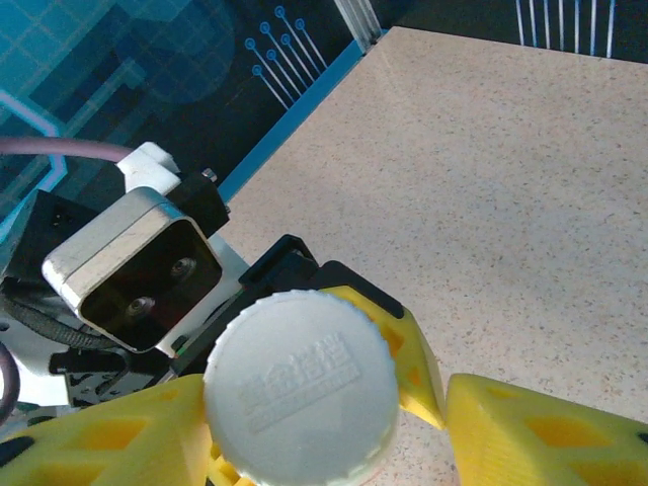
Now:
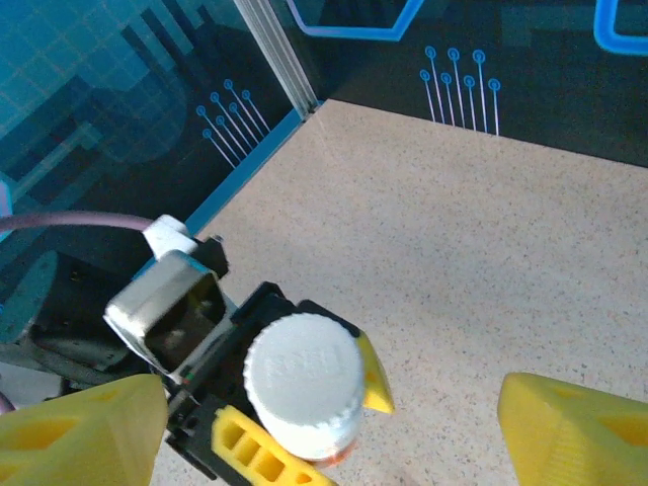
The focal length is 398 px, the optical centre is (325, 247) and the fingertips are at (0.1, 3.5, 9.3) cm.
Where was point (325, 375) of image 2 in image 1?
[330, 389]
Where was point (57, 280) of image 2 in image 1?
[32, 225]
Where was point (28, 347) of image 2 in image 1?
[3, 302]
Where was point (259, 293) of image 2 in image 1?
[276, 249]
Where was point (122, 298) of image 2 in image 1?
[61, 252]
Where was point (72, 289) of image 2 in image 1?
[54, 235]
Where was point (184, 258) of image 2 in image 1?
[152, 199]
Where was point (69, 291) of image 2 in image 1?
[50, 237]
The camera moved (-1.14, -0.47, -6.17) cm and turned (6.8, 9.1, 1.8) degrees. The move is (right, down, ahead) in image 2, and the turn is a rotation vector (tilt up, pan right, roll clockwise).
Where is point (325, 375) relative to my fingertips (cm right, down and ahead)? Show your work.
In image 1: (330, 389)
Lens distortion: small
With the camera's turn undone = (330, 389) rotated by (-6.8, -9.1, -1.8) degrees = (270, 448)
Parallax in y = 448 - 375 = 73 px
Pixels from centre = 448 - 247 = 201 px
Depth = (focal length * move down - pixels from centre * move ahead) / parallax = (398 * (-0.47) - 201 * (-6.17)) / 73 = (-187.06 - (-1240.17)) / 73 = 1053.11 / 73 = 14.4 cm
Right of the camera = (x - centre x) * depth / focal length = (325 - 325) * 14.4 / 398 = 0.0 cm
Down from the camera = (y - centre y) * depth / focal length = (375 - 247) * 14.4 / 398 = 4.6 cm
From the fingertips = (right, down, depth) - fingertips = (0.0, 4.6, 14.4) - (0.1, 3.5, 9.3) = (-0.1, 1.1, 5.1) cm
Would the fingertips close on that exact spot? no
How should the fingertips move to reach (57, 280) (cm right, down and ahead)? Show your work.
In image 1: (32, 225)
Lens distortion: small
With the camera's turn undone = (32, 225) rotated by (-6.8, -9.1, -1.8) degrees = (-80, 284)
Parallax in x = -80 - 57 = -137 px
Pixels from centre = -80 - 325 = -405 px
Depth = (focal length * move right - pixels from centre * move ahead) / parallax = (398 * (-1.14) - (-405) * (-6.17)) / (-137) = (-453.72 - 2498.85) / (-137) = -2952.57 / (-137) = 21.6 cm
Right of the camera ≈ -14.8 cm
Down from the camera ≈ 1.9 cm
From the fingertips = (right, down, depth) - fingertips = (-14.8, 1.9, 21.6) - (0.1, 3.5, 9.3) = (-14.9, -1.6, 12.3) cm
Would the fingertips close on that exact spot? no
